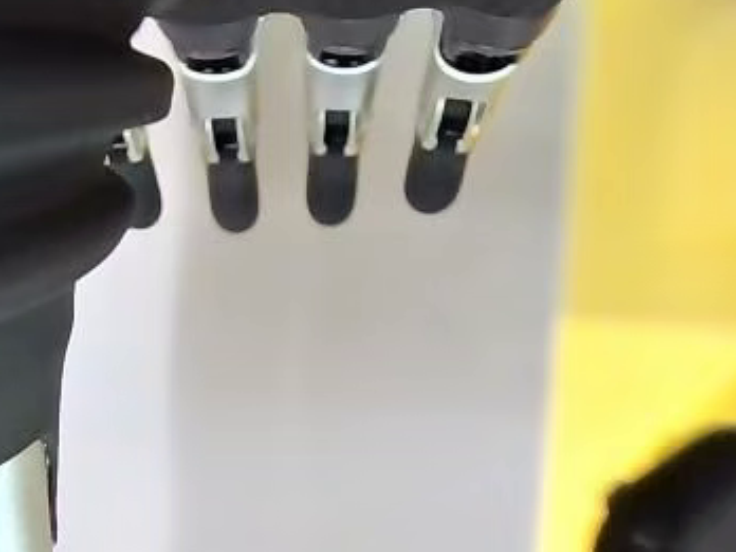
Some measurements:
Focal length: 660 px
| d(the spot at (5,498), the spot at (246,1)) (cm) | 7.1 |
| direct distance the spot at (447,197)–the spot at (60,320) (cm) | 10.8 |
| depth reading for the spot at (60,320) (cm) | 7.4 |
